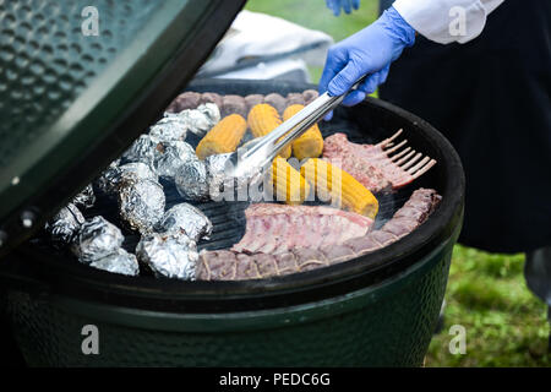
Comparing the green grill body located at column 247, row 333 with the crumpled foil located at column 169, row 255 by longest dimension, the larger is the green grill body.
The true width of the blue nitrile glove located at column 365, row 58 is 0.11 meters.
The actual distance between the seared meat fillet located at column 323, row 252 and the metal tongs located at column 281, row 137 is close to 0.22 meters.
